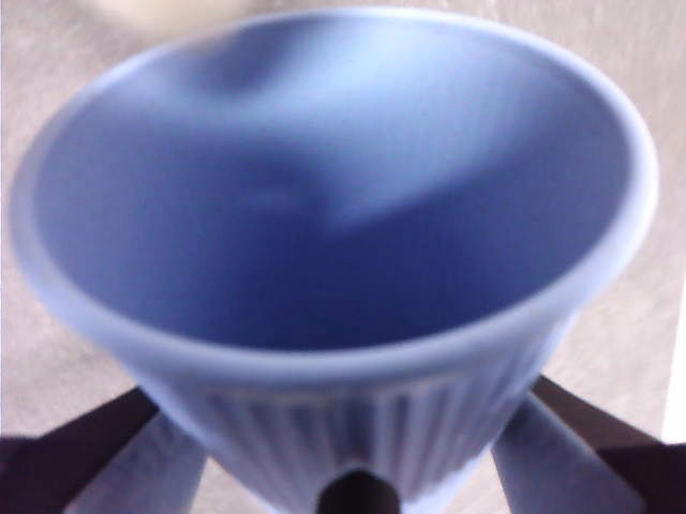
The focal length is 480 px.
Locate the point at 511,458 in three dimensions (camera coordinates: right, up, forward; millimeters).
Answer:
(35, -44, 105)

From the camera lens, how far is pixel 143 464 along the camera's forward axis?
9.7 cm

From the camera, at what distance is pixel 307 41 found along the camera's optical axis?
110 mm

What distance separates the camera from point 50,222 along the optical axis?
0.252 feet

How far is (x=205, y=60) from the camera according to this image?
0.357 ft

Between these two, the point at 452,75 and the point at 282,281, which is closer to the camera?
the point at 452,75

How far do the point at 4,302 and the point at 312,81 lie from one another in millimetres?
143

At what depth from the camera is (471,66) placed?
10.3cm

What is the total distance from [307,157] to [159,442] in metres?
0.072

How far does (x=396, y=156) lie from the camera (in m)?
0.118

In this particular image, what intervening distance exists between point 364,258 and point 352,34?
5.7 cm

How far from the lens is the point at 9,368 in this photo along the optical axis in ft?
0.590

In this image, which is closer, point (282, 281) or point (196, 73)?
point (196, 73)

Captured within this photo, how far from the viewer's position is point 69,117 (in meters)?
0.090

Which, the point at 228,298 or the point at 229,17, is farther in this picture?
the point at 229,17

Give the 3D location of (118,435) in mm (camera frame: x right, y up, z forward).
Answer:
(-43, -34, 90)

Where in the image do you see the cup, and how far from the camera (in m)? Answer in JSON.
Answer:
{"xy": [333, 214], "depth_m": 0.128}

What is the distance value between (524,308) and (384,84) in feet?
0.211
